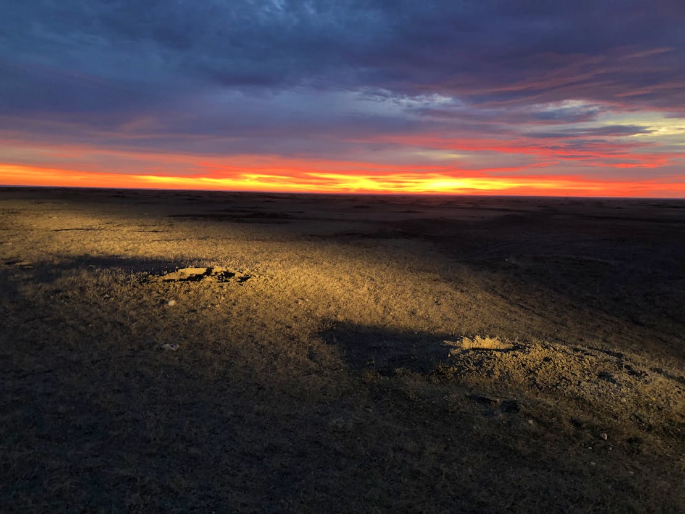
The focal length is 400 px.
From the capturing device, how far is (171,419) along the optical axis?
570 cm

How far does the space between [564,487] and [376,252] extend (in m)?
17.7

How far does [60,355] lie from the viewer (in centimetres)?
762

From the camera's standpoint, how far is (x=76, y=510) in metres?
3.95

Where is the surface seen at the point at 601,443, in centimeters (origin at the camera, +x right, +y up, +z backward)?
(356, -257, -552)

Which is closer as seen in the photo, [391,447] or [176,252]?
[391,447]

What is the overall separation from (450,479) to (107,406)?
4.92 meters

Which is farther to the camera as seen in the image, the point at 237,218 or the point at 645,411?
the point at 237,218

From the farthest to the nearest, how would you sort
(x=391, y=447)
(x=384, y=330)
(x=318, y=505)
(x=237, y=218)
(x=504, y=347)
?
(x=237, y=218) → (x=384, y=330) → (x=504, y=347) → (x=391, y=447) → (x=318, y=505)

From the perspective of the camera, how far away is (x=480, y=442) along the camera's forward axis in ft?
17.8

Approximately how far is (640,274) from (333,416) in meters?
17.2

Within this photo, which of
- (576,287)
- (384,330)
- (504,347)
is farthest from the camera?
(576,287)

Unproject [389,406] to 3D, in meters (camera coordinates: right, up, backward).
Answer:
(0.73, -2.36, -6.32)

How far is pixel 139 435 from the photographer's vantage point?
525 cm

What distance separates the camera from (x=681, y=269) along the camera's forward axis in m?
17.6

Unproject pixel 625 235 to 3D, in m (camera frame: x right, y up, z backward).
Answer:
(20.84, 1.59, -29.55)

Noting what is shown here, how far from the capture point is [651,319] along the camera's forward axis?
42.1 ft

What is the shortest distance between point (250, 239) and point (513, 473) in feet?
74.0

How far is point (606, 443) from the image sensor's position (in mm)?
5527

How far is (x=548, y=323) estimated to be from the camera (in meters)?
12.0

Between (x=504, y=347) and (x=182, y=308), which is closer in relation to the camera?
(x=504, y=347)

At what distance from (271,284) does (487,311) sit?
6919 mm

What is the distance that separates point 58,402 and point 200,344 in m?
2.83
